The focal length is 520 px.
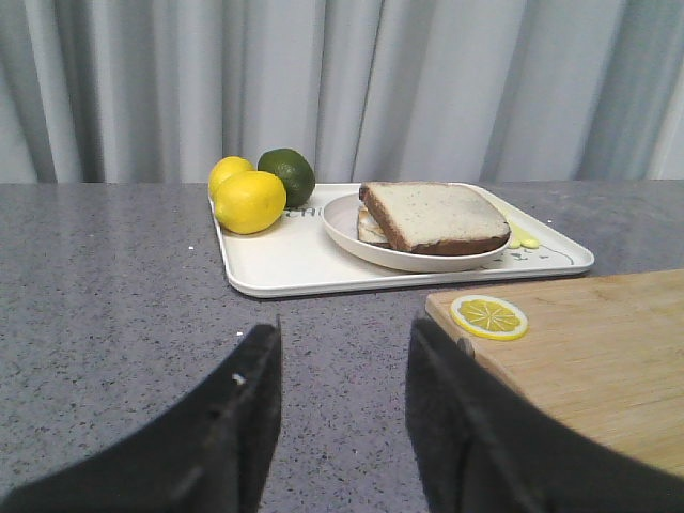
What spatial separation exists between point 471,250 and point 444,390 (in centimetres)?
41.9

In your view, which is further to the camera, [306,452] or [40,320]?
[40,320]

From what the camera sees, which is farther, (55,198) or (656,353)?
(55,198)

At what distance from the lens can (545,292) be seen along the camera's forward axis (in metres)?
0.456

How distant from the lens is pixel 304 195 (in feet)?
1.985

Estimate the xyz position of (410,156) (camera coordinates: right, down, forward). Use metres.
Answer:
(0.109, -0.122, 0.837)

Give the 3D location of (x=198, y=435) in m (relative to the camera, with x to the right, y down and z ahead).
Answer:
(-0.019, 0.027, 0.071)

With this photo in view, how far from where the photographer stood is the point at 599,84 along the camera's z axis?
84.0 cm

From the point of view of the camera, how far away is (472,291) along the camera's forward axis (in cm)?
44.5

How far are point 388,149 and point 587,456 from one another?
74.5 centimetres

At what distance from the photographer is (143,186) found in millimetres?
655

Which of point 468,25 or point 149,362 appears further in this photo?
point 468,25

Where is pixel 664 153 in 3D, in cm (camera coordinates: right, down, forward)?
(55.7, -13.8, 91.7)

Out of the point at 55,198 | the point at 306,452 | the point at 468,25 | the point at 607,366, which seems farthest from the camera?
the point at 468,25

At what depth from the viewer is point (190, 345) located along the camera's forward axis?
1.215ft

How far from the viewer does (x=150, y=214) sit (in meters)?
0.578

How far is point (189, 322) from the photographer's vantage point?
15.60 inches

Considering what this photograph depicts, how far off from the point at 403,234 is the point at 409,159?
38.8 centimetres

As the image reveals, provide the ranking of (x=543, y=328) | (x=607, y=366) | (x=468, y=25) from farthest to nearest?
(x=468, y=25) → (x=543, y=328) → (x=607, y=366)

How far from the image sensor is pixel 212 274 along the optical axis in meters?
0.465

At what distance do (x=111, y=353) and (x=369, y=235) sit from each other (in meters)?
0.259

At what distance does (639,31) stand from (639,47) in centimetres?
2.5

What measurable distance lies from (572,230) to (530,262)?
14.5 centimetres
